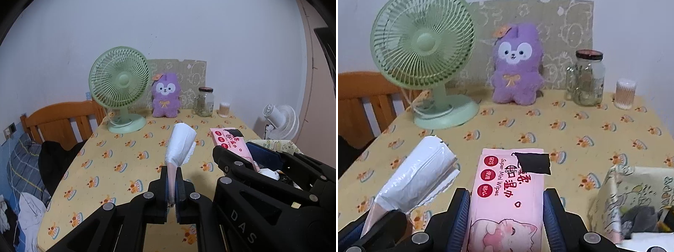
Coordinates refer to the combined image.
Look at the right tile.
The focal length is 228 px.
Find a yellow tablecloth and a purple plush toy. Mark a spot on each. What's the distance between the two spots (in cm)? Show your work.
Yellow tablecloth: pixel (544, 127), depth ≈ 49.6 cm
Purple plush toy: pixel (517, 65), depth ≈ 56.4 cm
Offset in the image plane ≈ 17.4 cm
Depth offset = 56.4 - 49.6 = 6.8 cm
Distance = √(offset in the image plane² + depth offset²) = √(17.4² + 6.8²) = 18.7 cm
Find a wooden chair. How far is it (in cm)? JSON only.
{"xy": [349, 102], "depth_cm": 78.7}
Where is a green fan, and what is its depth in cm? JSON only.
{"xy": [424, 50], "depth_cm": 38.8}
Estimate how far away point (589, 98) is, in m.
0.57
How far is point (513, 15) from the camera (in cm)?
58.9
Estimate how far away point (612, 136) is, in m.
0.45
